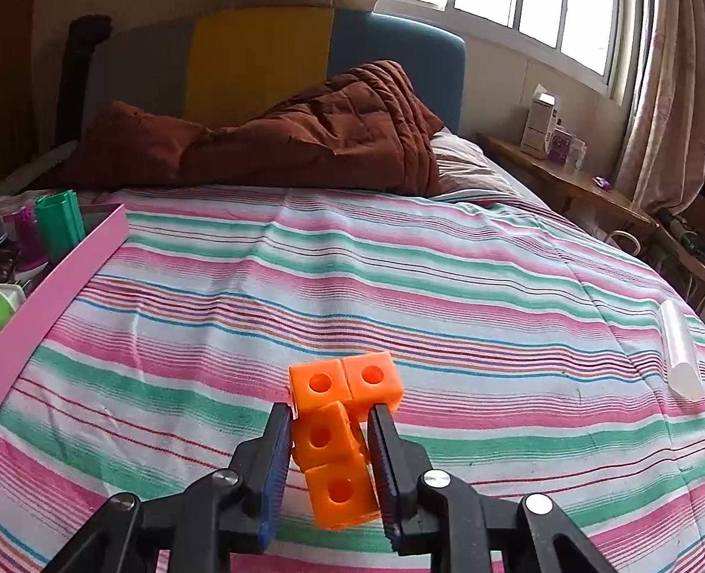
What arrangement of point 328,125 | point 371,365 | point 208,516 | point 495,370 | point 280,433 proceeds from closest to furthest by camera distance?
1. point 208,516
2. point 280,433
3. point 371,365
4. point 495,370
5. point 328,125

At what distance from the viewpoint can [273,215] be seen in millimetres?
316

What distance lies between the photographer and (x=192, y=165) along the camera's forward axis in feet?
1.109

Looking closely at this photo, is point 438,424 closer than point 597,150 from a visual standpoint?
Yes

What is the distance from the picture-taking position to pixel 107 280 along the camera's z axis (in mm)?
200

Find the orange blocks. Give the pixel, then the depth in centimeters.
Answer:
[337,435], 10.3 centimeters

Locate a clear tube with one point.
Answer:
(681, 353)

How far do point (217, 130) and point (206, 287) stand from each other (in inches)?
9.32

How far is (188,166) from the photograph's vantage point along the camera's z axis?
33.7cm

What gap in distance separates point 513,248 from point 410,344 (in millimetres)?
207

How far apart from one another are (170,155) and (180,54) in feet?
2.225

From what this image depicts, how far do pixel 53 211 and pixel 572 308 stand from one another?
1.418 feet

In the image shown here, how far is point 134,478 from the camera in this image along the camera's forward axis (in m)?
0.104

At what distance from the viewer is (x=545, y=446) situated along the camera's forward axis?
0.152 m

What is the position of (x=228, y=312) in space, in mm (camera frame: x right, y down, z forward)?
(-75, 15, 198)

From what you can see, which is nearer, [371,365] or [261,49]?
[371,365]

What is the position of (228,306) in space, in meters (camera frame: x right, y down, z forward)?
(-0.076, 0.011, 0.201)

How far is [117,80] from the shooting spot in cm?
70.4

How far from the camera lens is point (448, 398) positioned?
0.173m
